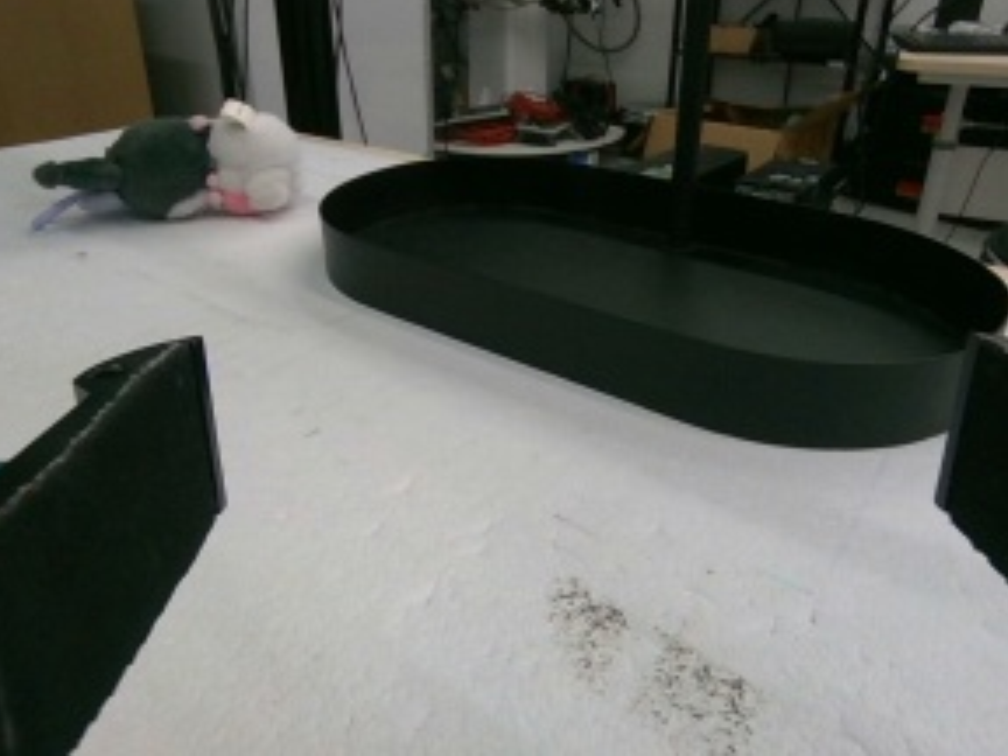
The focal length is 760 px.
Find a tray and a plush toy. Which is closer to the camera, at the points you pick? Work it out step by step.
Tray: pixel (771, 320), depth ≈ 30.9 cm
Plush toy: pixel (183, 169), depth ≈ 42.1 cm
Compare the depths: 30.9 < 42.1
Closer: tray
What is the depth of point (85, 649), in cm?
6.4
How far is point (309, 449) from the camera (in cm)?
23.0
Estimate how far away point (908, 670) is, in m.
0.16
